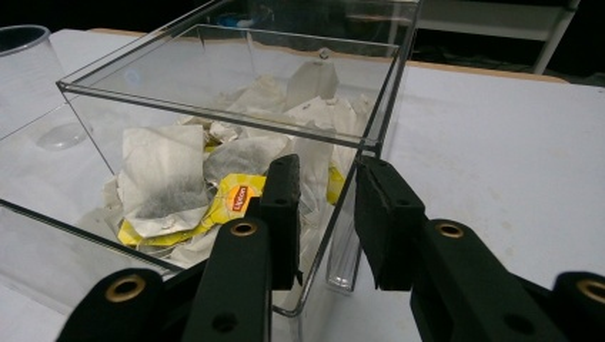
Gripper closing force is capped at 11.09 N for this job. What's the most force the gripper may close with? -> 11.09 N
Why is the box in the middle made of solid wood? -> It isn't wood; the box is made of clear, see-through plastic or glass.
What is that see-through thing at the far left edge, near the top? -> A clear cup
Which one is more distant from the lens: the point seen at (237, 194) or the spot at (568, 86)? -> The spot at (568, 86)
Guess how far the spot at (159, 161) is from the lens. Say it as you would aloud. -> Sixteen centimetres
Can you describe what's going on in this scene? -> A black two-fingered gripper is positioned at the edge of a clear box on a white table. Inside the box is a pile of tea bags, some with yellow labels or wrappers. A clear cup stands off to the left, and the background is mostly dark.
